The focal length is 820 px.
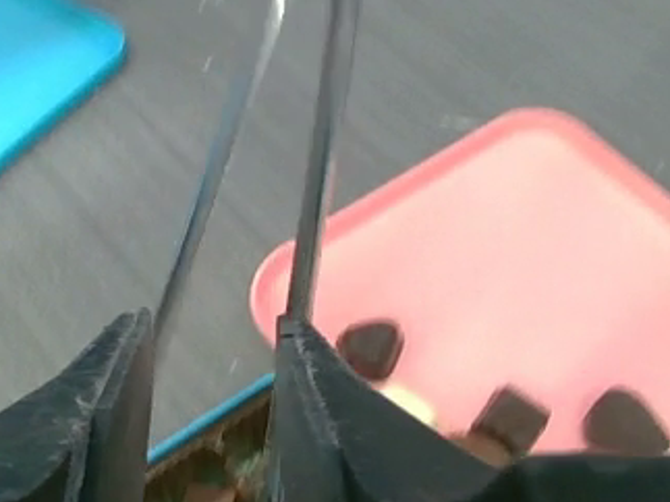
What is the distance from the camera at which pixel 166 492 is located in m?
0.335

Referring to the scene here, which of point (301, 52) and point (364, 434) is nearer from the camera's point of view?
point (364, 434)

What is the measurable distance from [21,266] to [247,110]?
163mm

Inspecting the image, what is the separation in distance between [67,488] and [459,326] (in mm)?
352

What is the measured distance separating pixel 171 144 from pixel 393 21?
0.172 m

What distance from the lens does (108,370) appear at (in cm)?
10.6

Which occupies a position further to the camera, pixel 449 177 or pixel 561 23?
pixel 561 23

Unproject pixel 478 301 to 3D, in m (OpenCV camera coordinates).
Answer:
(0.070, 0.025, 0.423)

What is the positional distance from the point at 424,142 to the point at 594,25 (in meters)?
0.152

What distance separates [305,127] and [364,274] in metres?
0.107

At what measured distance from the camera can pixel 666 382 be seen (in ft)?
1.332

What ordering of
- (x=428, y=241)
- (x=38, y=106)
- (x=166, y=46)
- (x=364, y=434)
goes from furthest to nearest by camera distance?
1. (x=166, y=46)
2. (x=38, y=106)
3. (x=428, y=241)
4. (x=364, y=434)

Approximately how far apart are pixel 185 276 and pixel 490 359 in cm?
15.7

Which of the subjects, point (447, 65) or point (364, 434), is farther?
point (447, 65)

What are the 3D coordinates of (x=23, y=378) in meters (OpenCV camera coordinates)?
(-0.153, 0.063, 0.384)

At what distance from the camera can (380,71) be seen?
51.0 cm

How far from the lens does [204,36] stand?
520 millimetres

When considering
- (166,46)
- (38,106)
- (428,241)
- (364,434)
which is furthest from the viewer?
(166,46)

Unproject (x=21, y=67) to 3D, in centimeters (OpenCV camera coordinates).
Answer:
(-20.0, -11.7, 49.5)

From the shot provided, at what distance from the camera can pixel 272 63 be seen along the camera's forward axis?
0.511m

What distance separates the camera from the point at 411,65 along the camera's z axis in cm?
51.4

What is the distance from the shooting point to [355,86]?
50.2 cm

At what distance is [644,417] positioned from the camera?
0.378 meters
